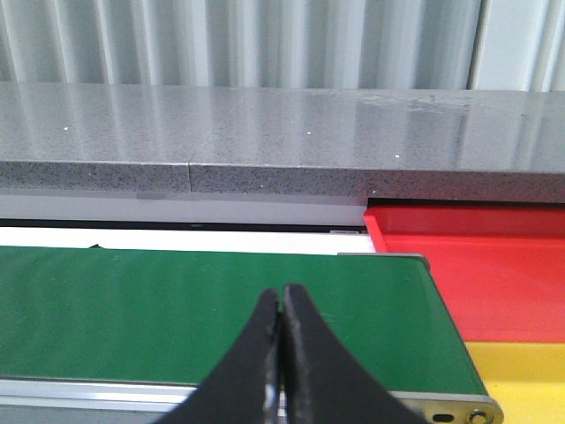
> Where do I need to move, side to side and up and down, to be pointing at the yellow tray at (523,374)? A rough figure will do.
right by 18 centimeters, down by 17 centimeters
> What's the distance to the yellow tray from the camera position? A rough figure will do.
~34 centimeters
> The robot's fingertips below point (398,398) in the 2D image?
no
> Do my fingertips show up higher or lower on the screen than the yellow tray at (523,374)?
higher
